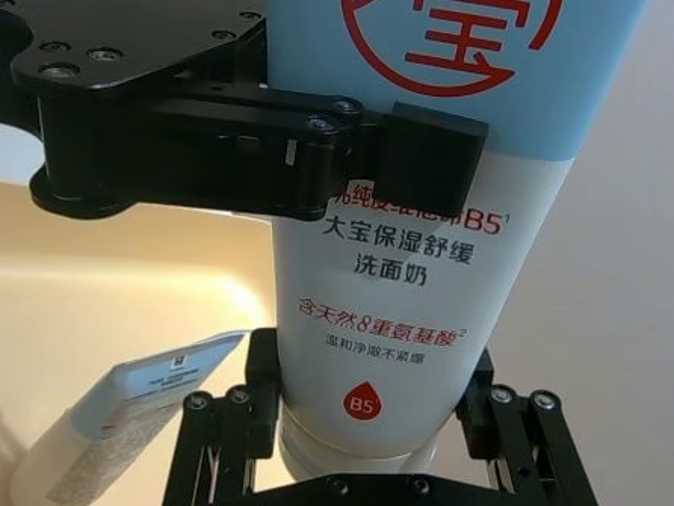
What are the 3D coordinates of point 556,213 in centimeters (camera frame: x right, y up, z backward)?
(14.9, 2.7, -40.2)

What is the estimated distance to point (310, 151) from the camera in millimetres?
92

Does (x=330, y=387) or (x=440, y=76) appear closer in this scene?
(x=440, y=76)

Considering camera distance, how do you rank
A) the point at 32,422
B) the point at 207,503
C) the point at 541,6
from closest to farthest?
1. the point at 541,6
2. the point at 207,503
3. the point at 32,422

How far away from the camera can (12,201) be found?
394mm

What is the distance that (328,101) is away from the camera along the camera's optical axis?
0.096 meters

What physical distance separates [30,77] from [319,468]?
0.396 ft

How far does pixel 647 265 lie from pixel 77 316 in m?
0.395

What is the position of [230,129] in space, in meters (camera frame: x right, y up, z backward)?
(-0.016, 0.019, -0.090)

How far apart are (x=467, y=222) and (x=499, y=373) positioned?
33.4 cm

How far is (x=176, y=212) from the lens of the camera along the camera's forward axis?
1.556ft

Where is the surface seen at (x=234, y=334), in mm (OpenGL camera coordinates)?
(-50, -40, -293)

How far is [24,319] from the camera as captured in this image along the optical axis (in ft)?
1.367

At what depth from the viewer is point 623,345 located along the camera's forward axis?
1.201 ft

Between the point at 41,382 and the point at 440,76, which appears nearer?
the point at 440,76

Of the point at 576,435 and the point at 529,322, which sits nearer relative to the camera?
the point at 576,435

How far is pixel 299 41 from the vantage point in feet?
0.315

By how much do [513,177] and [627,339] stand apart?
12.10 inches

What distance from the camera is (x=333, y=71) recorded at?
3.81 inches

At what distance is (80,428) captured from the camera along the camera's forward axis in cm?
28.0

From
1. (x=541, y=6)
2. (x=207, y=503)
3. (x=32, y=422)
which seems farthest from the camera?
(x=32, y=422)
